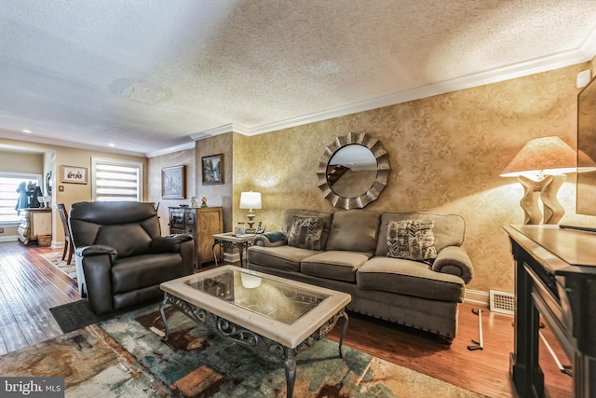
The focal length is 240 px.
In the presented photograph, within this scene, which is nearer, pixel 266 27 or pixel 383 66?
pixel 266 27

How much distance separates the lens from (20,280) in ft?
10.2

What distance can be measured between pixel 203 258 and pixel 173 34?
3072 millimetres

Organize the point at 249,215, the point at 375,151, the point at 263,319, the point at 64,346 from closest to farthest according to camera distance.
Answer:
1. the point at 263,319
2. the point at 64,346
3. the point at 375,151
4. the point at 249,215

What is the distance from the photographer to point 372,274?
205 cm

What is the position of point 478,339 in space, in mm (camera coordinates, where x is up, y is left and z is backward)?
(-1100, -1409, -1865)

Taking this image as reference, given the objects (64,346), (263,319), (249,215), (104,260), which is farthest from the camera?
(249,215)

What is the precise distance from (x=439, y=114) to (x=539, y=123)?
0.85 m

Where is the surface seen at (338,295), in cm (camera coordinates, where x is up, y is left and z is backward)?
(-65, -28, -162)

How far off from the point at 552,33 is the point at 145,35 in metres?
3.11

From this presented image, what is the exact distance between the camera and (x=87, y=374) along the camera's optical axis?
1437 millimetres

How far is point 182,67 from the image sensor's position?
2293 mm

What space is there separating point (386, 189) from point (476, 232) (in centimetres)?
103

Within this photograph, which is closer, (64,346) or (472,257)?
(64,346)

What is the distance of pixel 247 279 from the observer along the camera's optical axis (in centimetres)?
208

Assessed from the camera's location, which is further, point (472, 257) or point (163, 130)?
point (163, 130)

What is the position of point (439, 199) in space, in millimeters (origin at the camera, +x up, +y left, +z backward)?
(-10, -1586, -2682)

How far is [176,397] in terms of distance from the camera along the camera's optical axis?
1.28 meters

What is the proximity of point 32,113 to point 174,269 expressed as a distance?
3.41 meters

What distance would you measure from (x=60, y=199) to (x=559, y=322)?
25.0 feet

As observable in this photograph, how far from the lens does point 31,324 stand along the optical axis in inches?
78.9

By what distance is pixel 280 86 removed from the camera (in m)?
2.68

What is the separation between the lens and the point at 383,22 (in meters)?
1.71
